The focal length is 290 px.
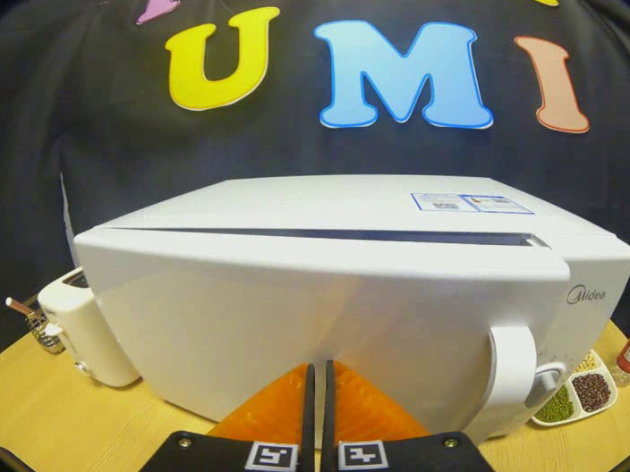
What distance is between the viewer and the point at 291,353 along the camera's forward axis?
0.14 metres

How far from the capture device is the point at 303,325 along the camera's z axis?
128 mm

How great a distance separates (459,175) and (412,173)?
0.10 meters

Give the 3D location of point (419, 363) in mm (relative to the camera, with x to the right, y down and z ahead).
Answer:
(49, 68, 119)

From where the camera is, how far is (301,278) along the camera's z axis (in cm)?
11.8

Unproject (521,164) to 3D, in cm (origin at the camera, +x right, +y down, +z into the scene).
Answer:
(41.5, -17.5, 47.2)

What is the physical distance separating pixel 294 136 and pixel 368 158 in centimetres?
16.0

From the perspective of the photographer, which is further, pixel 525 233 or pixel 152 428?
pixel 152 428

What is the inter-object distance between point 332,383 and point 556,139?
66.9 centimetres

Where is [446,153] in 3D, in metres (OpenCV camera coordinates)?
(0.255, -0.190, 0.516)

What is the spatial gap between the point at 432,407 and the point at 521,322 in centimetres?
7.9

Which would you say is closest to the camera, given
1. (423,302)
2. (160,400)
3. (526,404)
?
(423,302)

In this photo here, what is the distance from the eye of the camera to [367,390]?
10.4 cm

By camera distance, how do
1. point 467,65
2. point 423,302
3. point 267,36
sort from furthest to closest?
point 267,36 > point 467,65 > point 423,302

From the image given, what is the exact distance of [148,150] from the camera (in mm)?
621

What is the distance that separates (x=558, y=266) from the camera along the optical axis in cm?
8.8

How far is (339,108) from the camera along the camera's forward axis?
21.17 inches

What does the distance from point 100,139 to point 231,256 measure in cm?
81.3

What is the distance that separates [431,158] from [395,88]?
0.581 feet

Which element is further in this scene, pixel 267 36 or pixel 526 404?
pixel 267 36

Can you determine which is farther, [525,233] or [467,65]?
[467,65]

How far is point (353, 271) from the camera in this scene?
0.11m

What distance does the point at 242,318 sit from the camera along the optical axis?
0.454 feet
